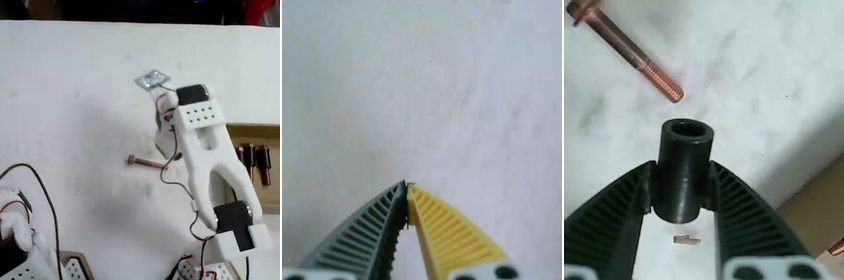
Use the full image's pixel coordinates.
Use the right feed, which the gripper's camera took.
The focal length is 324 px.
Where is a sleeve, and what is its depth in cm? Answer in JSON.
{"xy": [685, 145], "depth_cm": 11.9}
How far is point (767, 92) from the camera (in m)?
0.188
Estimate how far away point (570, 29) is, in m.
0.176
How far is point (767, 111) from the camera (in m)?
0.194
